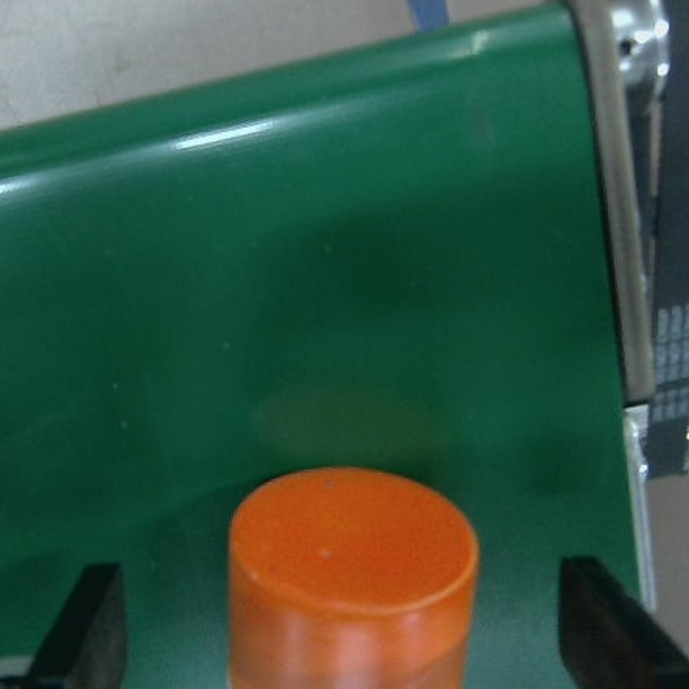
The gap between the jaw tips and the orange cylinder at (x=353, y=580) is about 0.03 metres.
